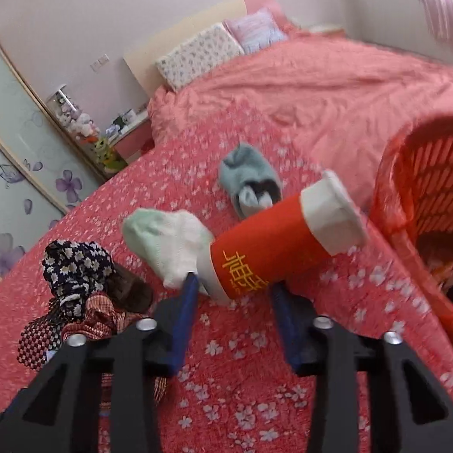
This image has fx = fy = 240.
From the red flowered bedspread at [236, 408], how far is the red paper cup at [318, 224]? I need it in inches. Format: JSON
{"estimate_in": 4.4}
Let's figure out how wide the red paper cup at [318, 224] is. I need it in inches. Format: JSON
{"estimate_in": 1.4}
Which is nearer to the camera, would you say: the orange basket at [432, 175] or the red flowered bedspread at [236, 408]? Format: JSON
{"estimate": "red flowered bedspread"}
